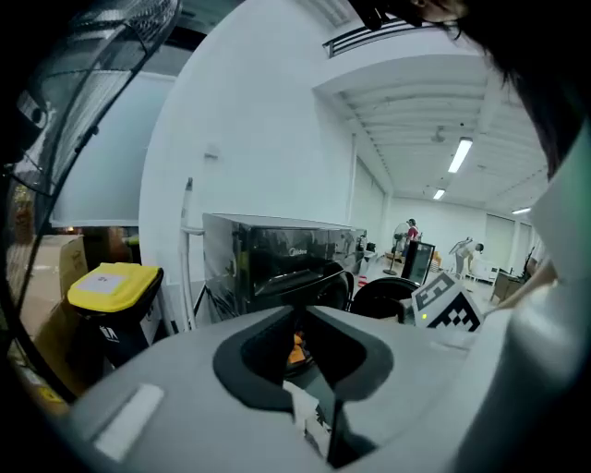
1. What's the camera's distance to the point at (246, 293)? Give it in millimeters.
229
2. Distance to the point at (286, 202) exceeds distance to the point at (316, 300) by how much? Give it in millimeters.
821
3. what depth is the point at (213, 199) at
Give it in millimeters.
763
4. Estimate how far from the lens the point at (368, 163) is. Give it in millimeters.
2735
